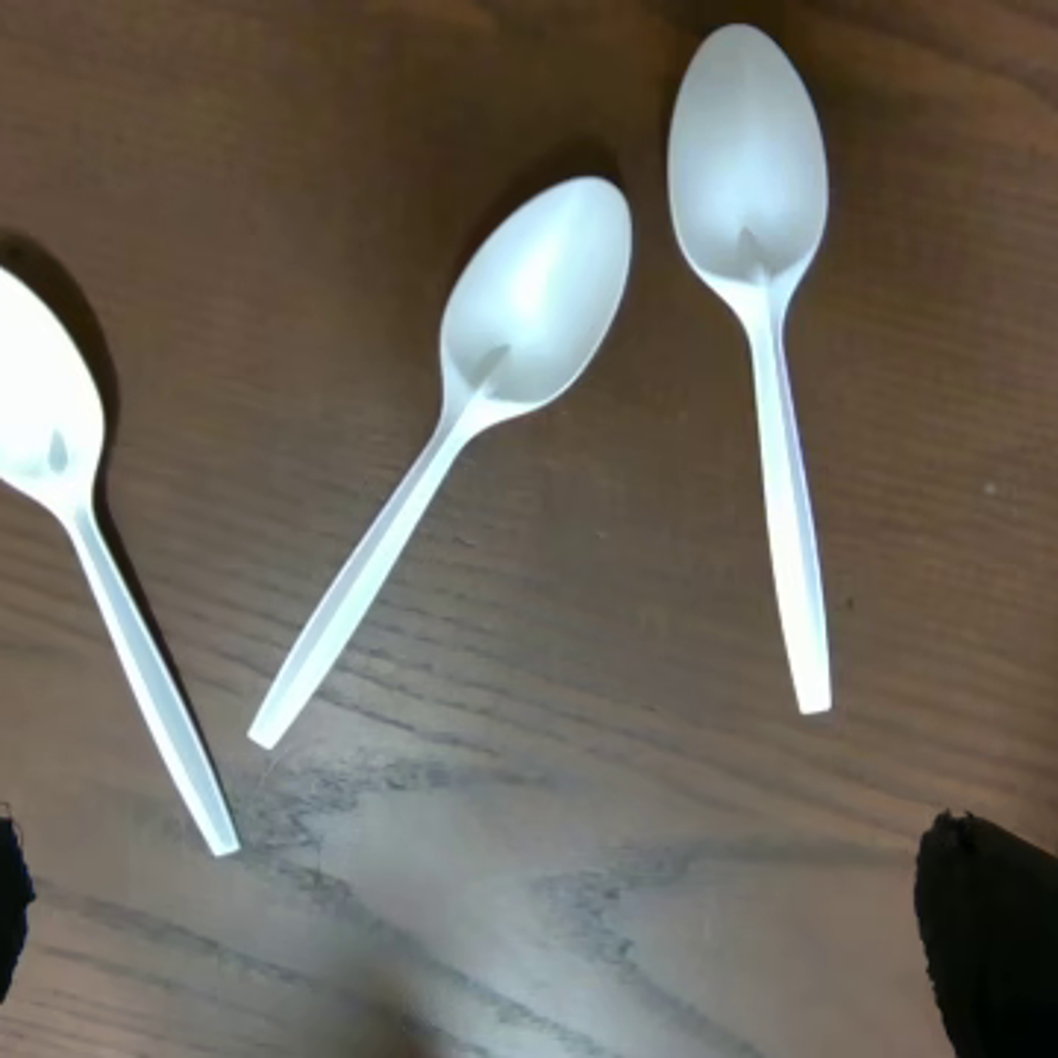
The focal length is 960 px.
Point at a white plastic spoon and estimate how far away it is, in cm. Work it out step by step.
Location: (533, 298)
Opposite edges: (267, 748), (606, 184)
Span in pixels = √((606 − 267)² + (748 − 184)²) = 658 px
Real span ≈ 16.8 cm
Distance = focal length × real span / span in pixels = 960 × 16.8 / 658 = 24.5 cm
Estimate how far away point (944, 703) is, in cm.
24.8
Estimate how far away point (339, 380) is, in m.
0.245
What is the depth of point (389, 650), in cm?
25.3
